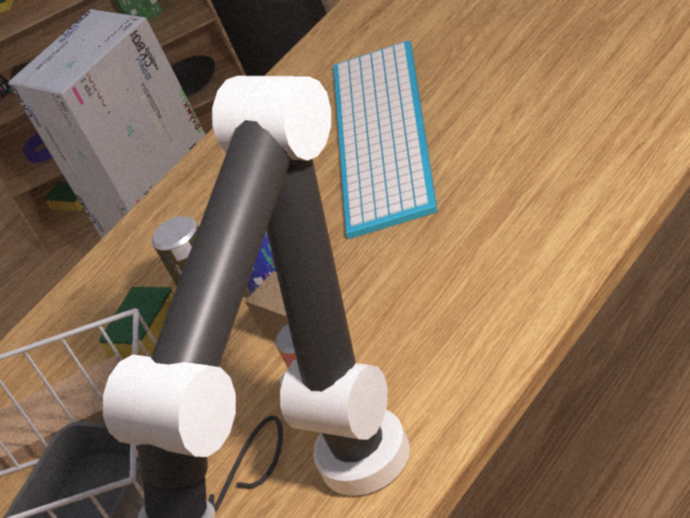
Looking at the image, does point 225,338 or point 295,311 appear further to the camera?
point 295,311

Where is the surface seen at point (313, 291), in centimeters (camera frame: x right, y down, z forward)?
(-3.3, 3.4, 151.5)

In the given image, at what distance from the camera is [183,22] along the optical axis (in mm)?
3570

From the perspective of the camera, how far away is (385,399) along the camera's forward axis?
161.1 centimetres

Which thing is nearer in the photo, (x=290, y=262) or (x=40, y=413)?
(x=290, y=262)

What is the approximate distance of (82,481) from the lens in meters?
1.808

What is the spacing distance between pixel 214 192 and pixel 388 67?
897 mm

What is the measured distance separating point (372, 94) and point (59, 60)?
44.09 inches

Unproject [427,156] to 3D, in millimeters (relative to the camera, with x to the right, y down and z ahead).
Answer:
(117, -146, 2045)

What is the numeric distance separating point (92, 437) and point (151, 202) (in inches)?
20.40

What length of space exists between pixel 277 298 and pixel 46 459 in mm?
352

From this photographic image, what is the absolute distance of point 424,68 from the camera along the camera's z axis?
2238mm

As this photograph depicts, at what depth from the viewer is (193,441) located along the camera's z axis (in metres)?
1.283

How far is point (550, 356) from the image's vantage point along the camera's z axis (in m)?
1.701

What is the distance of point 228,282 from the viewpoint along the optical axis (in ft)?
4.434

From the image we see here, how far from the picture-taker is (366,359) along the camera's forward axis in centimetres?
179.9

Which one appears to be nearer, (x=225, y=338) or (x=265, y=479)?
(x=225, y=338)
